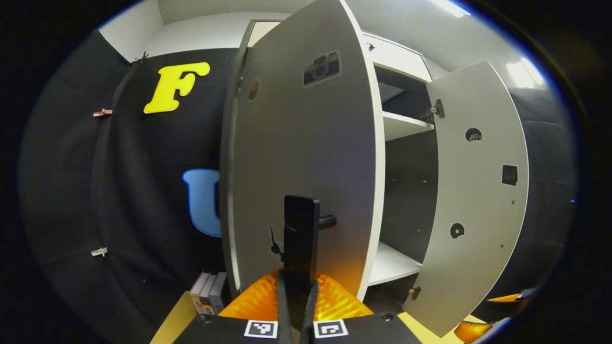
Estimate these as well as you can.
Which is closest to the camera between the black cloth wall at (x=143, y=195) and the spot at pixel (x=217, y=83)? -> the black cloth wall at (x=143, y=195)
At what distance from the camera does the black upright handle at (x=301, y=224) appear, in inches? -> 4.0 inches
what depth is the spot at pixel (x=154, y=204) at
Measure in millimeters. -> 531 millimeters
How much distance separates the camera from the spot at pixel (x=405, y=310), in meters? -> 0.373 meters
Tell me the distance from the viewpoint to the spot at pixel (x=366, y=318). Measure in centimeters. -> 5.4 centimeters
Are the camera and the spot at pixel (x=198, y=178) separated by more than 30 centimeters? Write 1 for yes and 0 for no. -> 1
